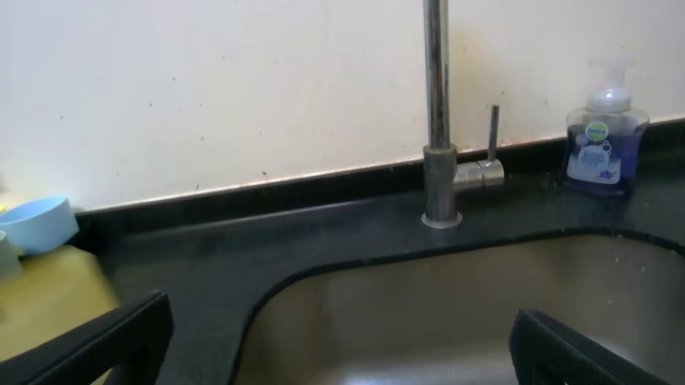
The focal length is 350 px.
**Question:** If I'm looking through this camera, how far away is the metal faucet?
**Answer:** 403 mm.

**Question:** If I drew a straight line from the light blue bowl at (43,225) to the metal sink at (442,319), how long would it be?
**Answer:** 507 mm.

